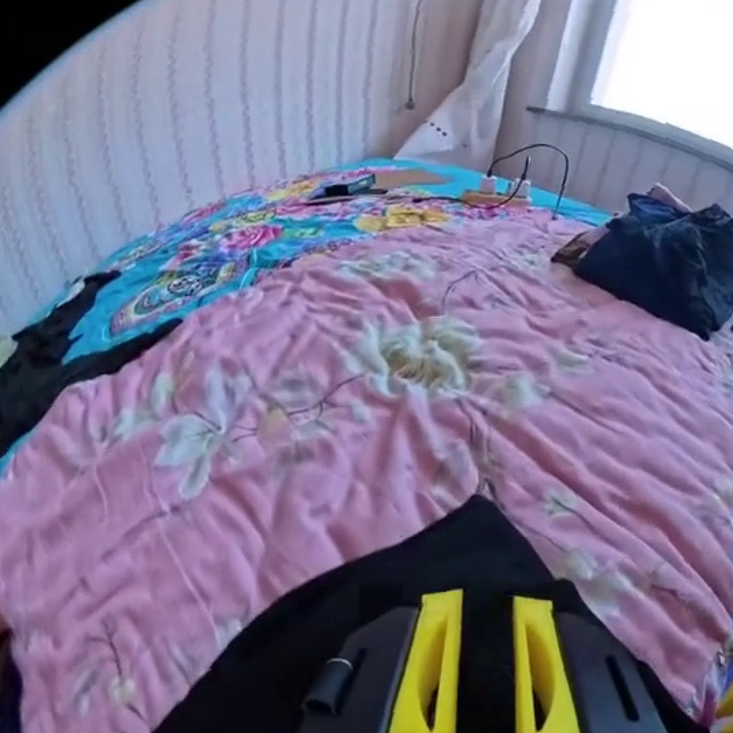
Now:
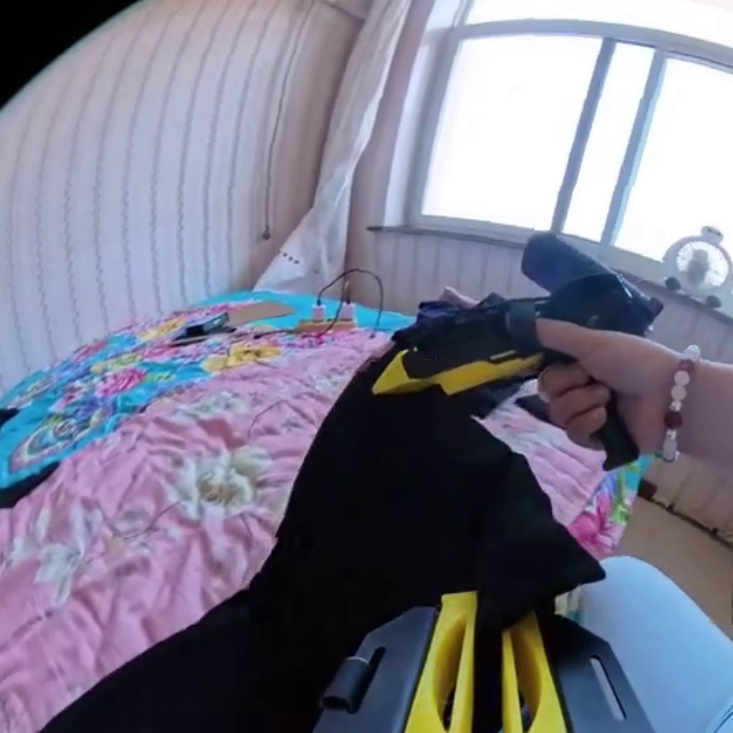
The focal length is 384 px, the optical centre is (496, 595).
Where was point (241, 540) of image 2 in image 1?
[464, 436]
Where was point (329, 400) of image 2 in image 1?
[532, 280]
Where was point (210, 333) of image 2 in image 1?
[356, 194]
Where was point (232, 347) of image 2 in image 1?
[388, 208]
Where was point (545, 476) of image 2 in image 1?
out of view
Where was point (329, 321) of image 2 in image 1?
[501, 195]
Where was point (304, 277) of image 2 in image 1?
[453, 150]
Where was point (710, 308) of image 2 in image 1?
out of view
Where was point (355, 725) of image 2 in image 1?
on the gripper
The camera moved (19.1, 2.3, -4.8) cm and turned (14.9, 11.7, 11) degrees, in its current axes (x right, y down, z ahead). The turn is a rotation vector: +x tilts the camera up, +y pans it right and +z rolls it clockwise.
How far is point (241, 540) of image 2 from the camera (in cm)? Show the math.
In image 1: (464, 436)
Lens distortion: too large to triangulate
Depth by eye: about 41.2 cm
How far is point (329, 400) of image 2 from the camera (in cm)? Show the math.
In image 1: (532, 280)
Lens distortion: too large to triangulate
Depth by eye: about 67.1 cm
